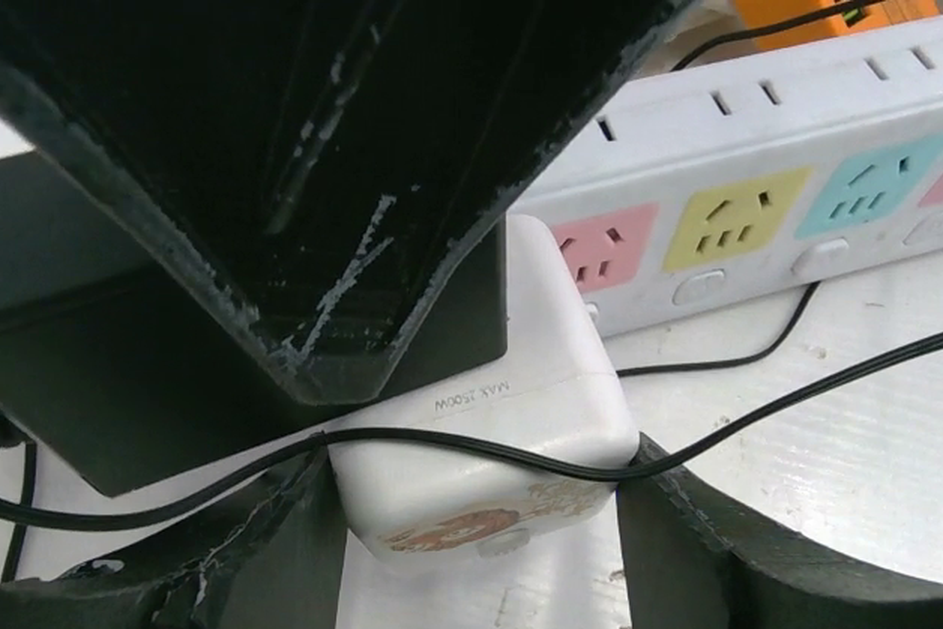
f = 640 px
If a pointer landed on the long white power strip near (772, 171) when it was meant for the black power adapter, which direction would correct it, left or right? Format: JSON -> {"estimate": "left"}
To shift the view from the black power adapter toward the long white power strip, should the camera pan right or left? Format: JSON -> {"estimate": "right"}
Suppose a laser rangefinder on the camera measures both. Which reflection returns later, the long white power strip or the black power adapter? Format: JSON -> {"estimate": "the long white power strip"}
